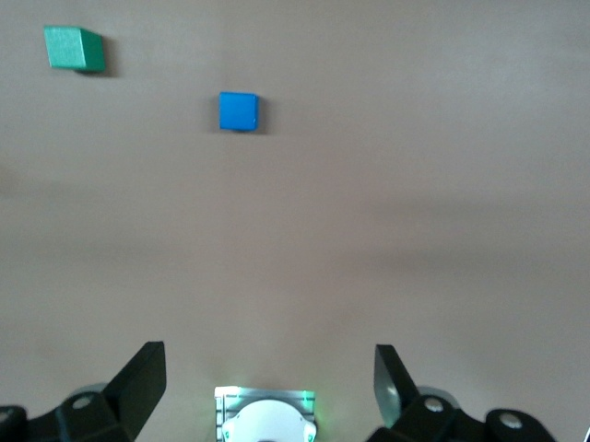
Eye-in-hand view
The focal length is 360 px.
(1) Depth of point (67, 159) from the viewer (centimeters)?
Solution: 56.1
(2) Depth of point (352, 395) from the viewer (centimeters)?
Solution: 70.0
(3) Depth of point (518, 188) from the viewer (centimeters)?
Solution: 57.6
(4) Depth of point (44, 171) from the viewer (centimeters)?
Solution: 56.6
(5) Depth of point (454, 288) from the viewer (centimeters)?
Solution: 63.0
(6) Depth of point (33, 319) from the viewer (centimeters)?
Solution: 64.7
